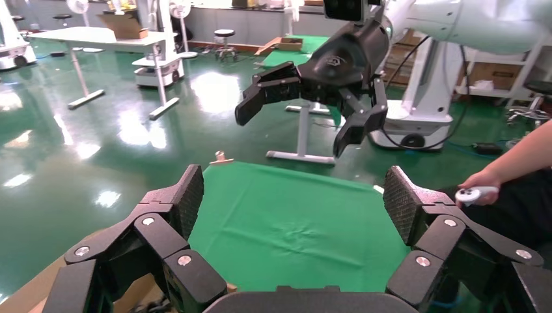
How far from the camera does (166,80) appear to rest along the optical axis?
3674 millimetres

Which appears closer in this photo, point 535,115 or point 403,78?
point 535,115

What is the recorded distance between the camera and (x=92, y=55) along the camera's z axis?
4.851m

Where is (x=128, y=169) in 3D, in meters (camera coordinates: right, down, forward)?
(-1.133, 0.076, 2.157)

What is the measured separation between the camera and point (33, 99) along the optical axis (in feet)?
10.659

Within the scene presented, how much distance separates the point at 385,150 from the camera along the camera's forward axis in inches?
94.50

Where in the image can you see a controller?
(478, 192)

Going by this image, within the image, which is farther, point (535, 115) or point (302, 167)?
point (535, 115)

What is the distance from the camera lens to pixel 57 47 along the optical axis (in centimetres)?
514.0

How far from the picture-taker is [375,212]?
0.757 m

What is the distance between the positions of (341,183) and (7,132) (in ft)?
10.627

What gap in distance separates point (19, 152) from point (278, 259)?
2.748 meters

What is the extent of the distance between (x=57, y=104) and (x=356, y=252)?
12.238 ft

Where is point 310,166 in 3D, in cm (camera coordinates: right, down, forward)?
(26.2, 5.1, 217.6)

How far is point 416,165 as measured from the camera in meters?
2.227

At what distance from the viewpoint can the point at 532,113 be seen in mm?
2809

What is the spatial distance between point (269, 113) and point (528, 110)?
8.795 ft
